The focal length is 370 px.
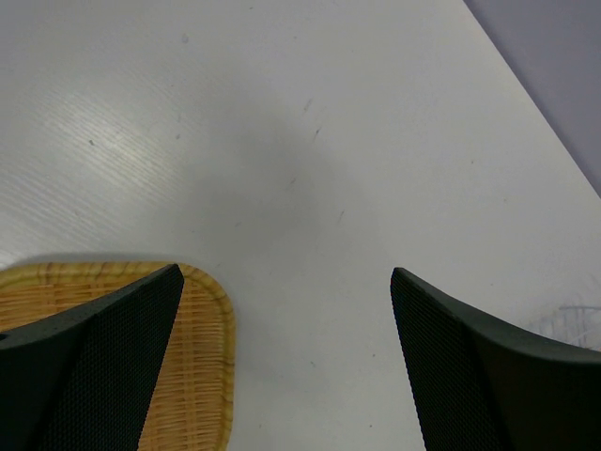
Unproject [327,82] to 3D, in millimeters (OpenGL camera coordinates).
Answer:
(28, 145, -364)

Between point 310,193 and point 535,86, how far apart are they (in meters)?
0.38

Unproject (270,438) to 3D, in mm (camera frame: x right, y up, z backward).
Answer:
(-27, -205, -356)

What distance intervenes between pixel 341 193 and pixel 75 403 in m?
0.32

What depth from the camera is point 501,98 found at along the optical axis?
1.569ft

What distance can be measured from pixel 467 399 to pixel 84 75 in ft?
1.04

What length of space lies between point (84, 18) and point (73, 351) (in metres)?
0.29

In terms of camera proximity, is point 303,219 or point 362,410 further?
point 362,410

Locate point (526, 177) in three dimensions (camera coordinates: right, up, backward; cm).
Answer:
(31.7, 7.1, -50.8)

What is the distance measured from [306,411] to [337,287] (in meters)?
0.13

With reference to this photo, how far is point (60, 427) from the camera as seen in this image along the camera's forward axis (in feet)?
0.25

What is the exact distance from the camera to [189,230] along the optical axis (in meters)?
0.31

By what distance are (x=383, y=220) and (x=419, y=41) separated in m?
0.21

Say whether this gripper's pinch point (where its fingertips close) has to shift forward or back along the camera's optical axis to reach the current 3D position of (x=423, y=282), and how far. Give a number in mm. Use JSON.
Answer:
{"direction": "back", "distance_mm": 24}

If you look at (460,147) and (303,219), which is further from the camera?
(460,147)

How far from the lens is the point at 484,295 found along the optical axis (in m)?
0.48

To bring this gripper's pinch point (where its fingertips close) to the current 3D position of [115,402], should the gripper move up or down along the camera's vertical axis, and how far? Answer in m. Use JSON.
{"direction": "down", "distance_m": 0.030}

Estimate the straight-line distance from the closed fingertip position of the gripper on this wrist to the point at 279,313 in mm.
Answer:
215

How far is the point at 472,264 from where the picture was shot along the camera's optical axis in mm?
469

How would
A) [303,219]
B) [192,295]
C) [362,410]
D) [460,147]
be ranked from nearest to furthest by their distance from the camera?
[192,295]
[303,219]
[362,410]
[460,147]

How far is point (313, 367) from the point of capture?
373 millimetres

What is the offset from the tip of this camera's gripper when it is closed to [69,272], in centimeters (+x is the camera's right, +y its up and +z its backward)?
(-15.8, -1.4, -11.1)

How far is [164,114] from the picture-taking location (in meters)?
0.30

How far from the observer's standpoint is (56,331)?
3.21 inches

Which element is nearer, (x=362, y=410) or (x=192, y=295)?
(x=192, y=295)

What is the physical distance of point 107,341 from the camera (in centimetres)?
9.4

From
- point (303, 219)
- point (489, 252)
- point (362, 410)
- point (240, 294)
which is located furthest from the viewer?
point (489, 252)
